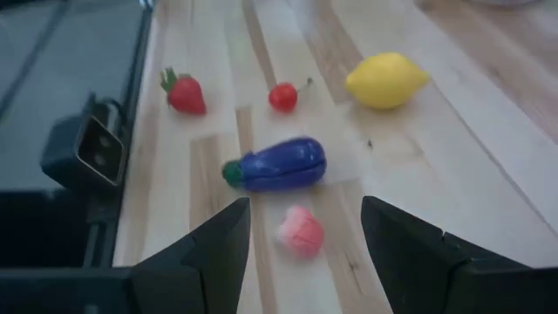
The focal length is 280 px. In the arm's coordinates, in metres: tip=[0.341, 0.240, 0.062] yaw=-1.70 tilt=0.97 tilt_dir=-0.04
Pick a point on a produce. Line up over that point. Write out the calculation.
Produce: at (283, 164)
Going straight down, the gripper lands at: (313, 254)
Offset right in the picture ~ -0.015 m
Offset up in the picture ~ 0.055 m
Picture right, in the arm's axes = (cos(yaw), sin(yaw)) = (cos(-1.70), sin(-1.70)) = (-0.129, -0.992)
Picture up, in the arm's axes = (-sin(yaw), cos(yaw)) = (0.992, -0.129)
Move = offset right * picture right + offset up * picture up = -0.015 * (-0.129, -0.992) + 0.055 * (0.992, -0.129) = (0.056, 0.008) m
Target = tip + move = (0.341, 0.240) + (0.056, 0.008) = (0.397, 0.248) m
Length of the move = sqrt(0.056**2 + 0.008**2) = 0.057 m
Lined up before the move (within 0.02 m)? 0.057 >= 0.02, so no
